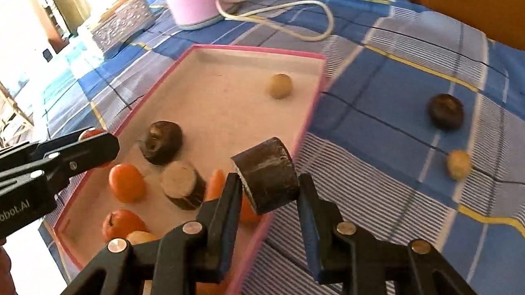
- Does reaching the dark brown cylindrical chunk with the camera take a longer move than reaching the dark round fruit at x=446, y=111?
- no
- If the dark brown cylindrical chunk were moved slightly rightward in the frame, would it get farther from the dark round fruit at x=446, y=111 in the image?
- no
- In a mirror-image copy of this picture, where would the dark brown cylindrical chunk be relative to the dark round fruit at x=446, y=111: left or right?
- right
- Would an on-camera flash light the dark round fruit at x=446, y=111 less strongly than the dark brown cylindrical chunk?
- yes
